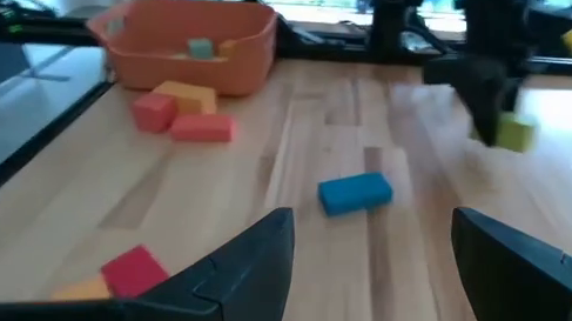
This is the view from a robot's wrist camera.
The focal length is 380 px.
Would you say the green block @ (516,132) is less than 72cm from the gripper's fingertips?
yes

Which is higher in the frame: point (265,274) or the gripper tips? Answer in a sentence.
In the frame, the gripper tips appear higher than point (265,274).

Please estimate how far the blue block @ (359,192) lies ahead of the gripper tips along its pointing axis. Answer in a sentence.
The remaining forward travel before the fingers are even with the blue block @ (359,192) is 0.200m.

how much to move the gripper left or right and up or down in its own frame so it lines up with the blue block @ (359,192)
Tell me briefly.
Go 0.003m to the right and 0.087m down.

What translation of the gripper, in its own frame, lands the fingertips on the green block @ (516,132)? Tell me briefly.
Go 0.159m to the right, 0.053m down and 0.265m forward.

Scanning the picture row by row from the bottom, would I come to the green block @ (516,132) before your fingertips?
No.

